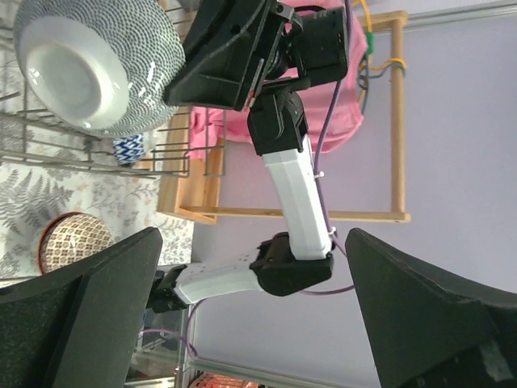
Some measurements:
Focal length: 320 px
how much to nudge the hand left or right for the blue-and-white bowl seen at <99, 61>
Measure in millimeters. Maybe 88 mm to the left.
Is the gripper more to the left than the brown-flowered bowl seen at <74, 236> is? no
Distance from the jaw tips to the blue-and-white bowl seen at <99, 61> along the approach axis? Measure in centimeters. The blue-and-white bowl seen at <99, 61>: 9.4 cm.
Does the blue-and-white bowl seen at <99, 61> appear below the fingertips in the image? No.
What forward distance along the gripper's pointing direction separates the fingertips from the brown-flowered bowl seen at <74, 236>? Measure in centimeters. Estimated 18.1 cm.
